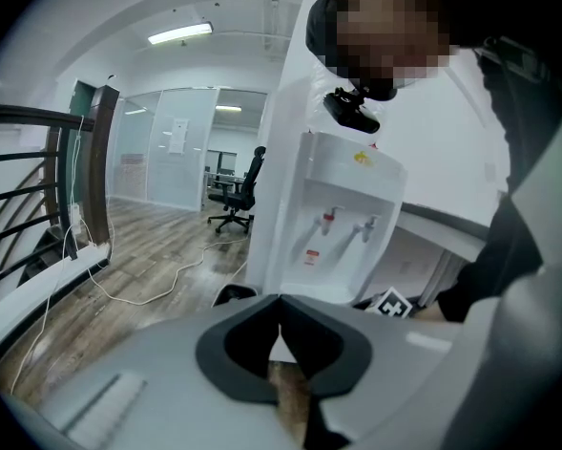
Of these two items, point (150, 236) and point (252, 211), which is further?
point (252, 211)

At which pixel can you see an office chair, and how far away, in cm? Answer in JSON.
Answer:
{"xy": [239, 194], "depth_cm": 184.6}

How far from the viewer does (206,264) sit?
3.460ft

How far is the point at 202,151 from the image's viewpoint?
82.80 inches

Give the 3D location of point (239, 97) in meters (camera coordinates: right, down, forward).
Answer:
(-0.758, -2.421, 2.123)

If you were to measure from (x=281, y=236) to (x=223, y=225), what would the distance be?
1.822 metres

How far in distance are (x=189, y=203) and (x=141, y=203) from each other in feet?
3.334

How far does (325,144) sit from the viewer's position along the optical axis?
0.258 meters

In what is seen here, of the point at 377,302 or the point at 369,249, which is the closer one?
the point at 377,302

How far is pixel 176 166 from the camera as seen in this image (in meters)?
2.106

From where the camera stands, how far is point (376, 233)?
344 mm

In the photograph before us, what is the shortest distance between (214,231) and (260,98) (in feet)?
8.250

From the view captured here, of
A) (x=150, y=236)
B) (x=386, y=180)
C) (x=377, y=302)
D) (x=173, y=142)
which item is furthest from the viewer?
(x=173, y=142)

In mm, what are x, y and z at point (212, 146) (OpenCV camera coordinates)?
(-2099, -2418, 3809)

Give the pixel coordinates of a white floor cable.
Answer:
(155, 298)

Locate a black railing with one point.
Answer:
(24,200)

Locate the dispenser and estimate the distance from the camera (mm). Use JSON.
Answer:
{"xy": [343, 219], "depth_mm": 340}

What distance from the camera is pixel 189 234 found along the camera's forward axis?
1451mm

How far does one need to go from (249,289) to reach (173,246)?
0.998 meters

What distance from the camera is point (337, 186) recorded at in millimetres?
298

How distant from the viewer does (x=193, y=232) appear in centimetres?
152.6
